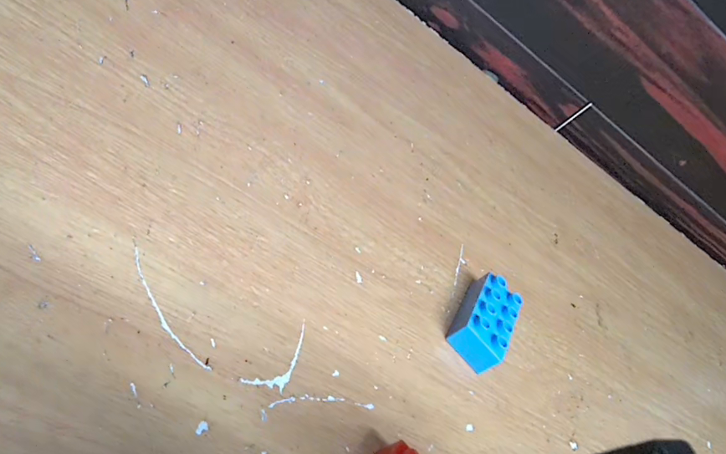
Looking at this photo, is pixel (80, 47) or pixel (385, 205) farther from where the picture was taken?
pixel (385, 205)
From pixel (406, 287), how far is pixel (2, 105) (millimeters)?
251
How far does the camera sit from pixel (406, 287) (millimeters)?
377
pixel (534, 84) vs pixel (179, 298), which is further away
pixel (534, 84)
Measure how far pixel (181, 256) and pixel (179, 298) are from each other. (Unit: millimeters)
24
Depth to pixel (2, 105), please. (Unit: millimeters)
250
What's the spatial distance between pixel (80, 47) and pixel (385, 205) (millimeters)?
215
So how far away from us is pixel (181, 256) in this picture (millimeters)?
271
